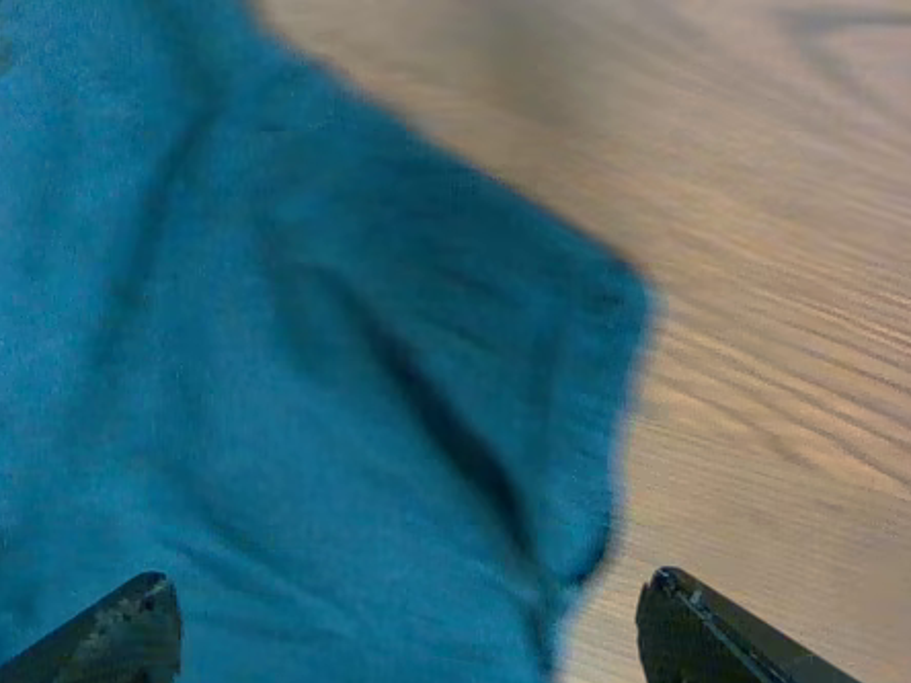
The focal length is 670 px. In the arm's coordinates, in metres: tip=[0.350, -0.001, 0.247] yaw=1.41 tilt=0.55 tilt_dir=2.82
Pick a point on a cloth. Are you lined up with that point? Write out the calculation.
Cloth: pixel (230, 351)
Going straight down, the gripper lands at: (360, 478)
Offset right in the image ≈ -0.067 m
Offset up in the image ≈ 0.064 m
Image right, in the arm's axes = (cos(yaw), sin(yaw)) = (cos(1.41), sin(1.41)) = (0.160, 0.987)
Image up, in the arm's axes = (-sin(yaw), cos(yaw)) = (-0.987, 0.160)
Move = offset right × image right + offset up × image up = -0.067 × (0.160, 0.987) + 0.064 × (-0.987, 0.160) = (-0.074, -0.056) m
Target = tip + move = (0.350, -0.001) + (-0.074, -0.056) = (0.276, -0.057) m
Distance to move = √((-0.074)² + (-0.056)²) = 0.093 m
Lined up (within 0.02 m)? 0.093 ≥ 0.02, so no
